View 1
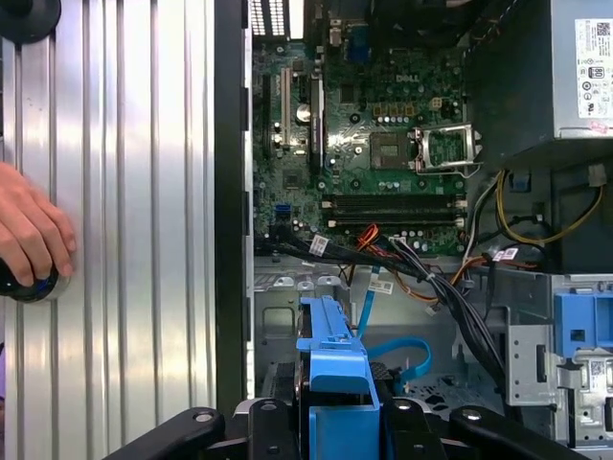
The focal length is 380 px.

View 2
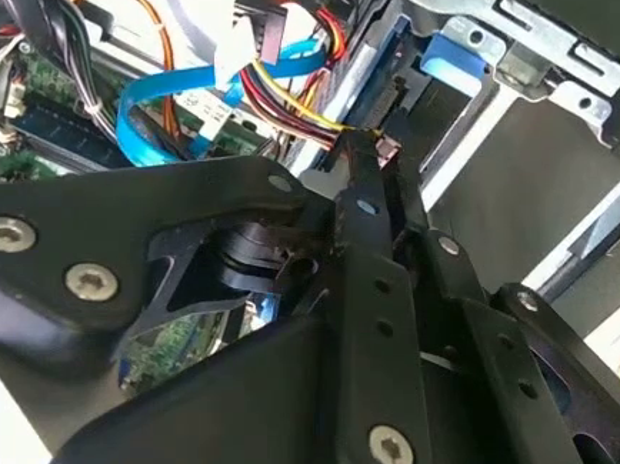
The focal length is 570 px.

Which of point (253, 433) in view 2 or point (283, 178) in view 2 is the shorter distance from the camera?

point (253, 433) in view 2

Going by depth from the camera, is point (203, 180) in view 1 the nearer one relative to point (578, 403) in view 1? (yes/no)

no

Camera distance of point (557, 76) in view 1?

around 0.293 m

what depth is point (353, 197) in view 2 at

around 0.124 m

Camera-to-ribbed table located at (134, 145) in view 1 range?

around 0.442 m

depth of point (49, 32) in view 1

around 0.441 m

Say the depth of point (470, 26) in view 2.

around 0.138 m

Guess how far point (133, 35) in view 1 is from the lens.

around 0.444 m

